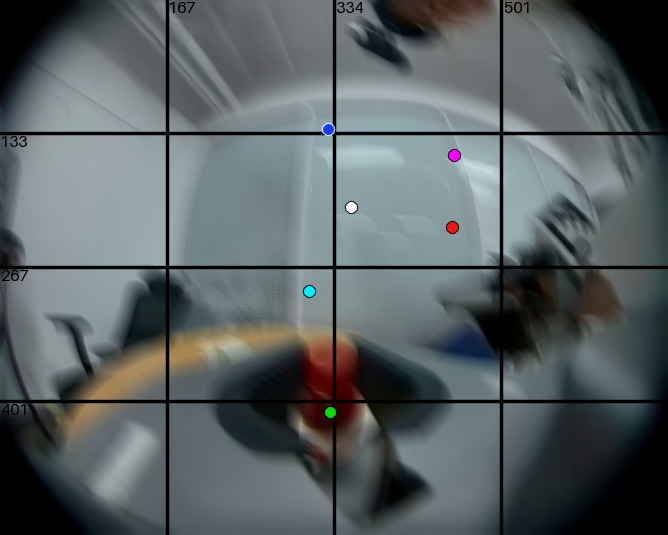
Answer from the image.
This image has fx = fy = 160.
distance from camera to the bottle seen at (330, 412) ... 9.4cm
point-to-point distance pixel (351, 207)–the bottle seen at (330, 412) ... 92.2cm
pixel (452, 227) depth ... 80.0cm
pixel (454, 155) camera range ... 80.9cm
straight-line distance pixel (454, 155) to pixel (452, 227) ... 58.1cm
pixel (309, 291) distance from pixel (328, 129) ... 115.6cm
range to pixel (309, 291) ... 88.4cm
